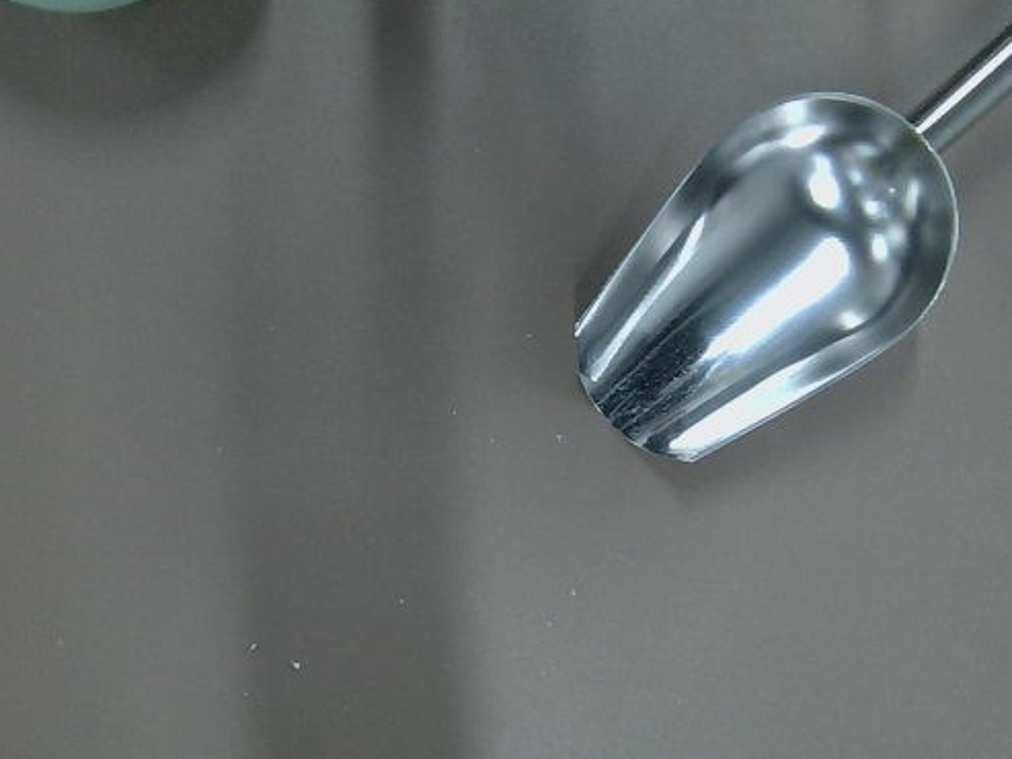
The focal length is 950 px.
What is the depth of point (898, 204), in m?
0.345
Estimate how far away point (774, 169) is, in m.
0.352
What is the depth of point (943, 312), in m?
0.377
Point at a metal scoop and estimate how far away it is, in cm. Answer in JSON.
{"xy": [770, 275], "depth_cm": 35.9}
